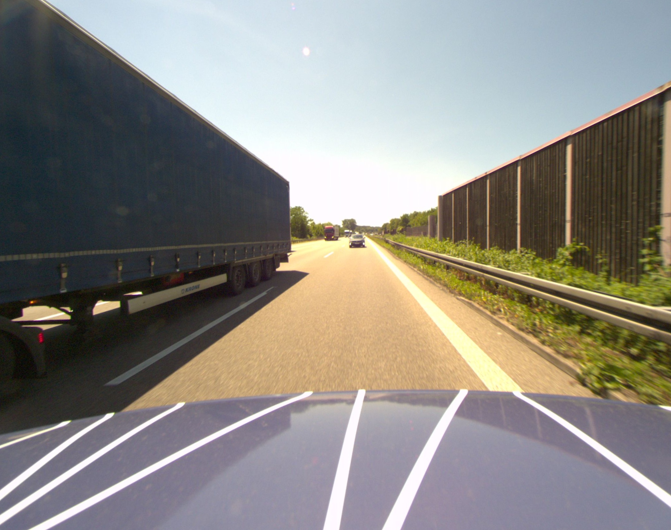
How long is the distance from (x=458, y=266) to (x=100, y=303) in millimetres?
7451

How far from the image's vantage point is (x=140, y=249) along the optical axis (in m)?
4.76

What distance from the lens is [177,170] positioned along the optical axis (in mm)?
5620

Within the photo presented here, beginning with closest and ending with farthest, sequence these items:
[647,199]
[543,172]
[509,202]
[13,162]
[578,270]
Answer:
[13,162]
[647,199]
[578,270]
[543,172]
[509,202]

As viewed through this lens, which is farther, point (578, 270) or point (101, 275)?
point (578, 270)

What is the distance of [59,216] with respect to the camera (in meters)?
3.52

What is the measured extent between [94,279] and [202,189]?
302cm

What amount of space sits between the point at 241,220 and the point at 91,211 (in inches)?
175

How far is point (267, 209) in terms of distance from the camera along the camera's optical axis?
34.5 feet

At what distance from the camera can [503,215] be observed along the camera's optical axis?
847 cm

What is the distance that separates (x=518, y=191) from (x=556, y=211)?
1.72m

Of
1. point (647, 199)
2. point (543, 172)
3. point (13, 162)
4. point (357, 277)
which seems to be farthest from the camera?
point (357, 277)

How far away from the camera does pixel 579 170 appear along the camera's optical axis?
5265mm

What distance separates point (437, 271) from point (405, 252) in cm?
833

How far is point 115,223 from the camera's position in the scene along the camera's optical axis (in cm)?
427

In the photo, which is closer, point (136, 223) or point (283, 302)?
point (136, 223)

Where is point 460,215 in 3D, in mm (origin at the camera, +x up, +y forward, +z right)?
(2107, 12303, 5376)

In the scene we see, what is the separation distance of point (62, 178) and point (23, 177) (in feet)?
1.33

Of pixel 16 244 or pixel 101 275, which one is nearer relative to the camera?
pixel 16 244

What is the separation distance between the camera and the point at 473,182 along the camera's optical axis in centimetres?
1062

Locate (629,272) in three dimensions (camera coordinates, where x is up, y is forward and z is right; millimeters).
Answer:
(-130, 4379, 4650)

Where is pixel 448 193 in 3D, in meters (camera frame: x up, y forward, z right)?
(3.45, 13.93, 5.54)

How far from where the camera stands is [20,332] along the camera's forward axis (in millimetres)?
3268
